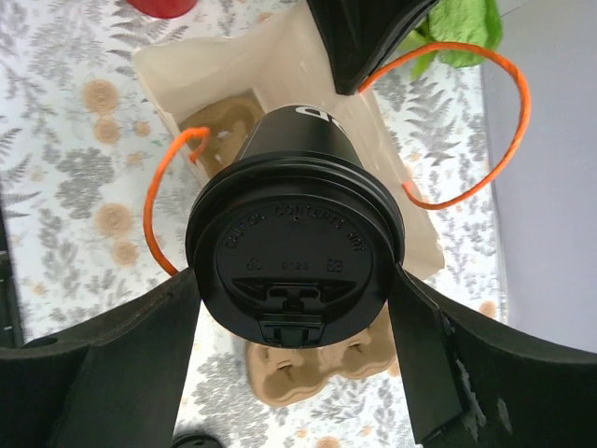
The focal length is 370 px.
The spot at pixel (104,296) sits 438 mm from the camera.
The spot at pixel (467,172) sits 618 mm from the camera.
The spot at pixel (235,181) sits 126 mm from the camera.
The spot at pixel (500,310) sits 652 mm from the camera.
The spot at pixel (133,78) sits 442 mm from the camera.
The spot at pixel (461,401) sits 81 mm from the camera.
